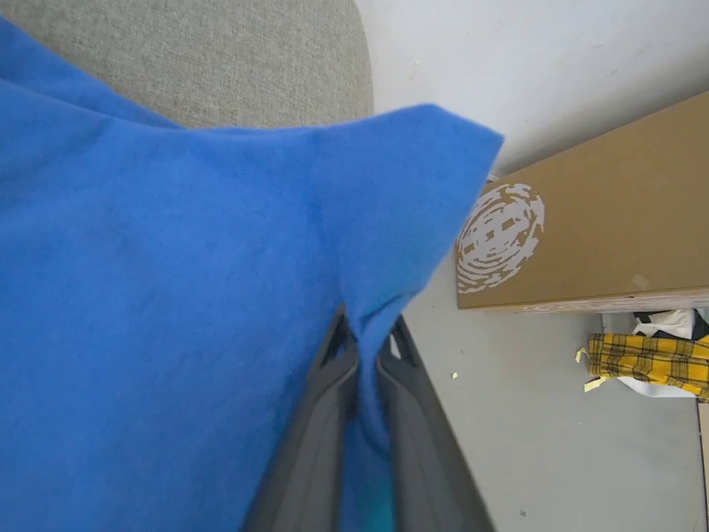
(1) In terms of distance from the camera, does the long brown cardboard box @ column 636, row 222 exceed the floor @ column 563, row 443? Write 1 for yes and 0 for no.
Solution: 0
